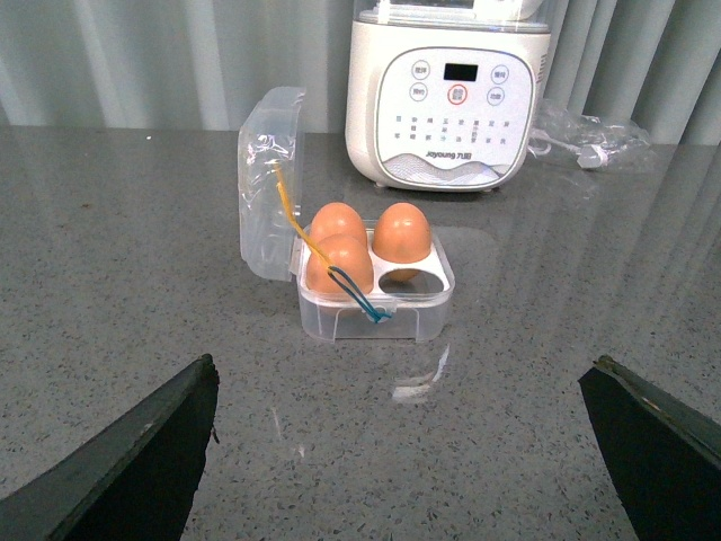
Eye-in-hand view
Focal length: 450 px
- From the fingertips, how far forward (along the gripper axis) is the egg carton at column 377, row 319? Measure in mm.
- 144 millimeters.
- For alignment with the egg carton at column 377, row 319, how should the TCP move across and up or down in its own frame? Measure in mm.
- Right 2 millimeters and down 87 millimeters.
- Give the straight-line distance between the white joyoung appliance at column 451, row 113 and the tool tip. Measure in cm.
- 38.6 centimeters.
